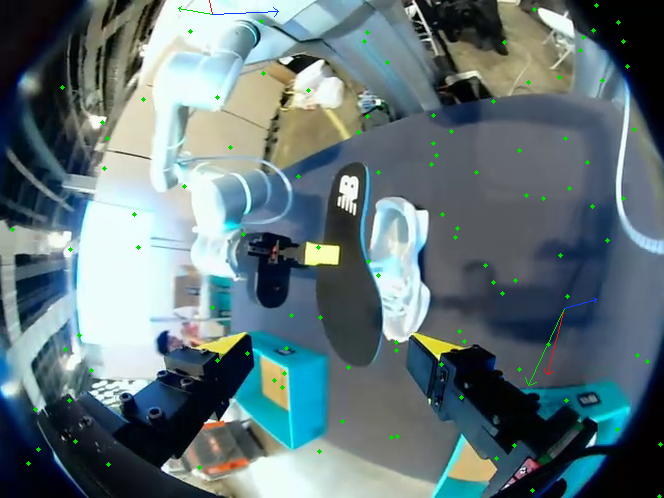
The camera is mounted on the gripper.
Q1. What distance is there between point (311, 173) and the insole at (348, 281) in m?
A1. 0.549

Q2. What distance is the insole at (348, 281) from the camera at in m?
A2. 0.253

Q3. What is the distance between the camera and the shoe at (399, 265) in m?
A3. 0.346

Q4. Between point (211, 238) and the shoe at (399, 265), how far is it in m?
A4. 0.358

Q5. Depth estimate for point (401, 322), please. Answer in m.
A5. 0.381

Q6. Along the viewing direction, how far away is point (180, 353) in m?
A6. 0.067

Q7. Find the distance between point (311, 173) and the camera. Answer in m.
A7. 0.703

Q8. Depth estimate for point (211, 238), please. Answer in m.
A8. 0.392

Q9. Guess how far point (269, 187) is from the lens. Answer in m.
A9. 0.473

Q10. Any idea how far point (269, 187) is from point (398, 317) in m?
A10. 0.388

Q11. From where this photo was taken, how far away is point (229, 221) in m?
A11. 0.408

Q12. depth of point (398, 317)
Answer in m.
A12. 0.381

